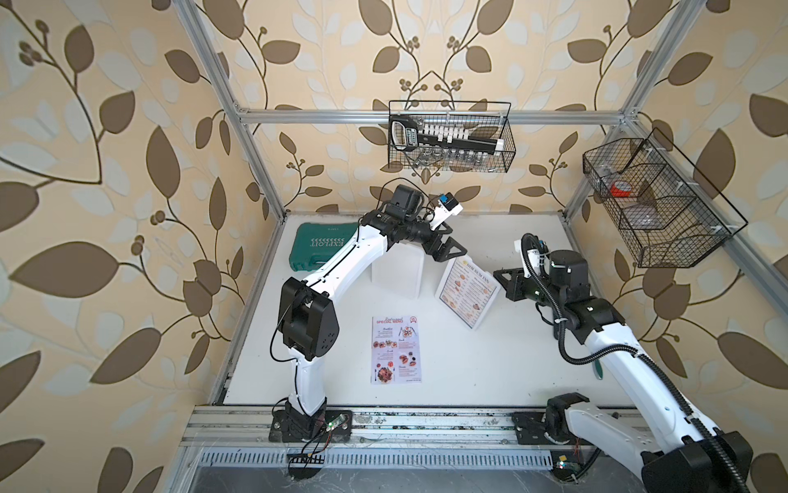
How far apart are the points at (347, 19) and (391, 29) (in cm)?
11.1
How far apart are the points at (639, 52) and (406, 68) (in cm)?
62.4
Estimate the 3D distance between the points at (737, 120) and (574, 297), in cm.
51.8
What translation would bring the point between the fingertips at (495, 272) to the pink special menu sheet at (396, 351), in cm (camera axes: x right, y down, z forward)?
-25.7, 23.7, 10.6
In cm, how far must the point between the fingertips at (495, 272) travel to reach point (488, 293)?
7.0
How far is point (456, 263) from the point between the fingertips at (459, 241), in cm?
9.0
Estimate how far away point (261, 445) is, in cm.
73.4
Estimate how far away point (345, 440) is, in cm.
73.0
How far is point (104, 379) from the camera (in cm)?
54.9
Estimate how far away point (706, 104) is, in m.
0.691
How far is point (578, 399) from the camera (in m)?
0.656
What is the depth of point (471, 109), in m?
0.924
